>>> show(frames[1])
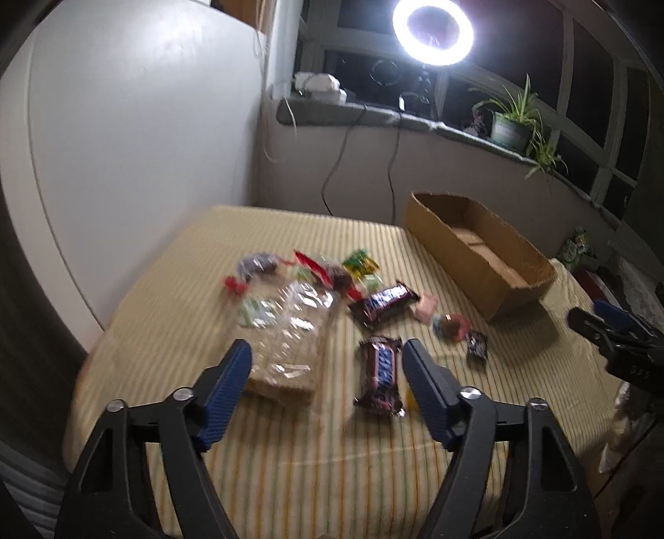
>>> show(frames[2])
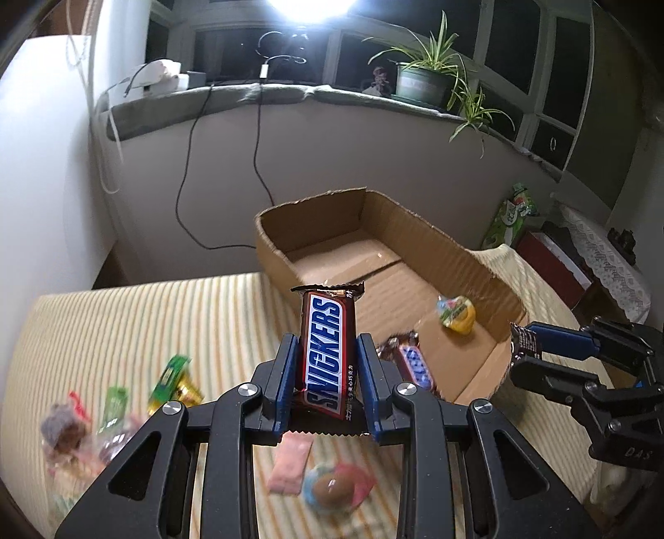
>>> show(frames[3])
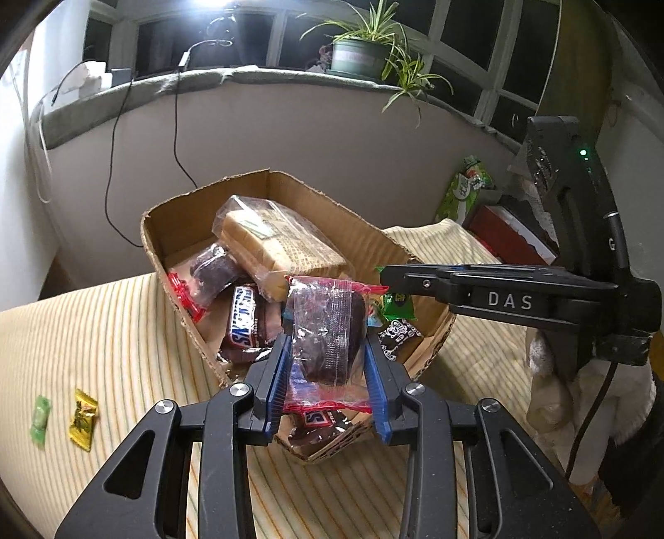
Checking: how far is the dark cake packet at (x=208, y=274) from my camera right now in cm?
Approximately 19.5 cm
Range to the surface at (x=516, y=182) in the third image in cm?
Approximately 87.8 cm
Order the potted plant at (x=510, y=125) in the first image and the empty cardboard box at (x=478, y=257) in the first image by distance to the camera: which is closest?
The empty cardboard box
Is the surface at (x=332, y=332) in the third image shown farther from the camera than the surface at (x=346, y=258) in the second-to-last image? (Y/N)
N
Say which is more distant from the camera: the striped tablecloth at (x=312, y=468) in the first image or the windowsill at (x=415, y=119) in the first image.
The windowsill
